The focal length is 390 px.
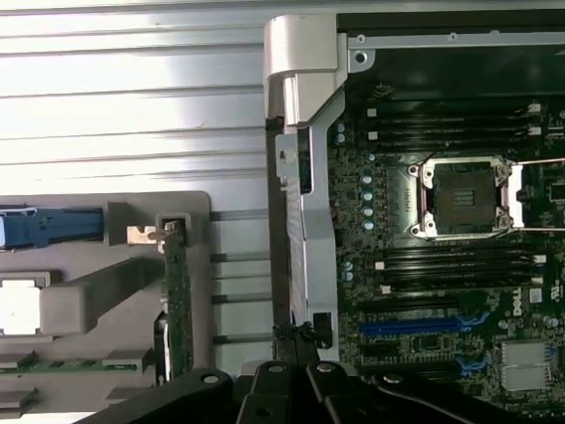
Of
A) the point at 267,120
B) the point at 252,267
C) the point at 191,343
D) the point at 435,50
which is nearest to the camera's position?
the point at 435,50

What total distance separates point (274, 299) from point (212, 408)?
27.0 cm

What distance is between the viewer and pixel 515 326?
1.208 feet

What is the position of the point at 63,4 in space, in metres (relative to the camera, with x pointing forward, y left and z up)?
(0.365, 0.207, 0.196)

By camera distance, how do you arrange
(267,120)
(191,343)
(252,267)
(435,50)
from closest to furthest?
1. (435,50)
2. (267,120)
3. (191,343)
4. (252,267)

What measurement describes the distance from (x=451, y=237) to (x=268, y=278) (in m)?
0.17

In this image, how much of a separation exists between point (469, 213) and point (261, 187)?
194 mm

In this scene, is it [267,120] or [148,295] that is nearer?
[267,120]

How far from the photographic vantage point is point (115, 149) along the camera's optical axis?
1.213 ft

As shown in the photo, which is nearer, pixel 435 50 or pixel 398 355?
pixel 435 50

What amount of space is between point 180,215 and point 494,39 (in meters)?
0.25

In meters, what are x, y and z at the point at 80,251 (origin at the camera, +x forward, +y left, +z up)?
(0.363, 0.191, -0.037)

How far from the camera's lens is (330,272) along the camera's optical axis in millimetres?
208

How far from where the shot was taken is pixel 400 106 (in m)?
0.35

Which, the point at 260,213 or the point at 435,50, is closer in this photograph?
the point at 435,50

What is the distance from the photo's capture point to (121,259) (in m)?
0.36

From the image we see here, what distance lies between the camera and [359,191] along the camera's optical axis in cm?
35.9

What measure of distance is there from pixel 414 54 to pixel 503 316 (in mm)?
271

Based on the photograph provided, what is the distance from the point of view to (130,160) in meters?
0.37

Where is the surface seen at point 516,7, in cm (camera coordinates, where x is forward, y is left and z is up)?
(37.5, -22.3, 19.5)

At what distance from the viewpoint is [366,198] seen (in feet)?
1.16

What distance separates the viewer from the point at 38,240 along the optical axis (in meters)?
0.24

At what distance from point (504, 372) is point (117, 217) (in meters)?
0.38
